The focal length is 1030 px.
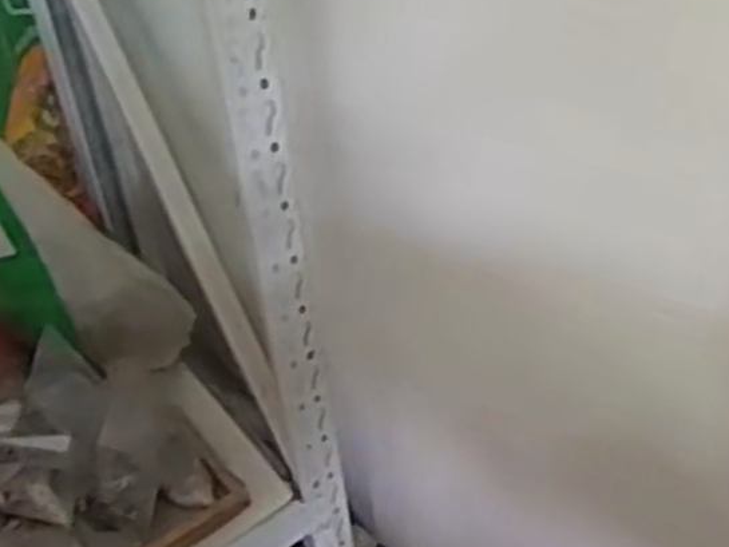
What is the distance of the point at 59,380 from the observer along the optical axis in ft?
3.481

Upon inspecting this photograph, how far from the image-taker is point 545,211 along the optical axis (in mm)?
761

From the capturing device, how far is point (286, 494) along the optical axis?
1.116 m

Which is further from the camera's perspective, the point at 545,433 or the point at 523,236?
the point at 545,433

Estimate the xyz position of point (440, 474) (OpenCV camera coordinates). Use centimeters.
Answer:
(8.5, 21.2, 111.5)

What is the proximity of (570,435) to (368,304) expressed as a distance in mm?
220

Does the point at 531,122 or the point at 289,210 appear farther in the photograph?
the point at 289,210

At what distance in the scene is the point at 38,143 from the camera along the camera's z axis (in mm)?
1201

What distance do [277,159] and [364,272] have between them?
0.144 metres

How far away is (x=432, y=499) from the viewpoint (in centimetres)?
114.2

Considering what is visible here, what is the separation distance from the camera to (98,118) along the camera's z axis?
1.280 metres

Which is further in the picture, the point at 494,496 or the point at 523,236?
the point at 494,496

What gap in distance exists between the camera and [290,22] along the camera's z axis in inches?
30.72

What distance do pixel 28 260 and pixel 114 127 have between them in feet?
1.043

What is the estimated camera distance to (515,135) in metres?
0.725

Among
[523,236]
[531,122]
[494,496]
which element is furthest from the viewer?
[494,496]

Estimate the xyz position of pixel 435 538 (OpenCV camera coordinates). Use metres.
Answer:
(0.083, 0.294, 1.175)

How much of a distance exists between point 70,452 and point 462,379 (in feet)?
1.323

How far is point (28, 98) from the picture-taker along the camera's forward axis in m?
1.183

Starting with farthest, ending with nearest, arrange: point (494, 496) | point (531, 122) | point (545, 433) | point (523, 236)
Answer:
point (494, 496)
point (545, 433)
point (523, 236)
point (531, 122)

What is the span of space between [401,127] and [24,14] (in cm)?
56.6

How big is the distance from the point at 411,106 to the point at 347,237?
6.55 inches

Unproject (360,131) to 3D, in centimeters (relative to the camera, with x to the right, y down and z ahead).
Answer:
(-0.2, -11.6, 82.8)
